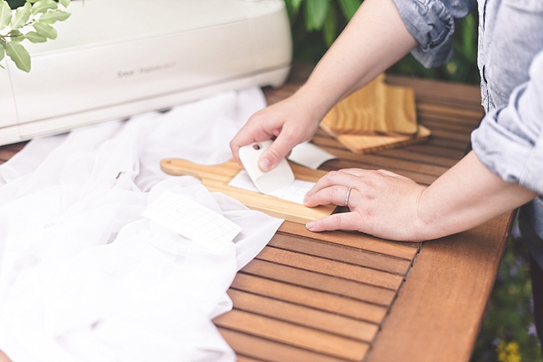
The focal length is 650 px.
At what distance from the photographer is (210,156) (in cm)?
122

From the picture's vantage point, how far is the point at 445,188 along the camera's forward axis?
91 centimetres

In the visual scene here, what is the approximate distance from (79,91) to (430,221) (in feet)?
2.30

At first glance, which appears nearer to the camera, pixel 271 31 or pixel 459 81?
pixel 271 31

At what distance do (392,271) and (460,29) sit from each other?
1129 millimetres

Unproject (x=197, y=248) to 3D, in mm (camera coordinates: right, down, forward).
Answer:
(-105, 95, 910)

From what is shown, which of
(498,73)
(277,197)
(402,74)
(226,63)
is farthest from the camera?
(402,74)

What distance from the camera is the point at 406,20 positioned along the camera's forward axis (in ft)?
3.84

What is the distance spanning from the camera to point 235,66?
55.4 inches

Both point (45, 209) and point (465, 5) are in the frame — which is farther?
point (465, 5)

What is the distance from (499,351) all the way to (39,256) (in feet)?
4.30

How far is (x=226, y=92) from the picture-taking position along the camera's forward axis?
142cm

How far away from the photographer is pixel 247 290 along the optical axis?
871mm

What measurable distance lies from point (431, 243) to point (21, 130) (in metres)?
0.77

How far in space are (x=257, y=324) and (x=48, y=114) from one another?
0.65m

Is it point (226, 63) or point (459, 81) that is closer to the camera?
point (226, 63)

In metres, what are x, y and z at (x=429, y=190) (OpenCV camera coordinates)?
(0.23, 0.01, 0.94)

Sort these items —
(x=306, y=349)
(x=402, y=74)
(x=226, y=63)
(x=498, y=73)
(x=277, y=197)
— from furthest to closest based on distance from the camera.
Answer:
1. (x=402, y=74)
2. (x=226, y=63)
3. (x=277, y=197)
4. (x=498, y=73)
5. (x=306, y=349)

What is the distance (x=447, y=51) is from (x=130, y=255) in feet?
2.49

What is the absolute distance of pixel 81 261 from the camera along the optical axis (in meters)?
0.87

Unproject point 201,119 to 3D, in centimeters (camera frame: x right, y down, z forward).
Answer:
(-15, -13, 133)

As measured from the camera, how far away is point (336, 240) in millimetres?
986

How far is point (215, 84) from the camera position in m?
1.40
